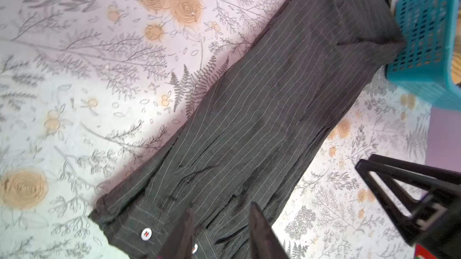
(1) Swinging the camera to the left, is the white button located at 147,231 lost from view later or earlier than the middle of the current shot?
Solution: later
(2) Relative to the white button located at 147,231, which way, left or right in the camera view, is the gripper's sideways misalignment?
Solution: right
